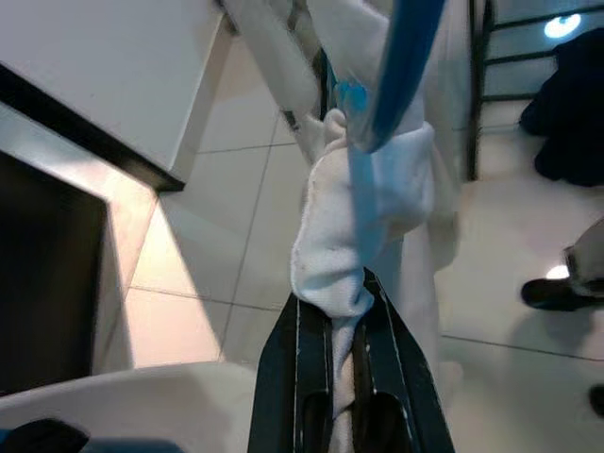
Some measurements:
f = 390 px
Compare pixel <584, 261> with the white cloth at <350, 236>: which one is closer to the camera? white cloth at <350, 236>
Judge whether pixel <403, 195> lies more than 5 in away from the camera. No
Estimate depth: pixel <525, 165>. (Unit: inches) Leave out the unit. 34.5
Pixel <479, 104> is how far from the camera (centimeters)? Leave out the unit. 81.9
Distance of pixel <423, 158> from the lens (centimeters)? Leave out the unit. 8.8
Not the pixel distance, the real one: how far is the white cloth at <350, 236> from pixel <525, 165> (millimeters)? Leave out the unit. 945
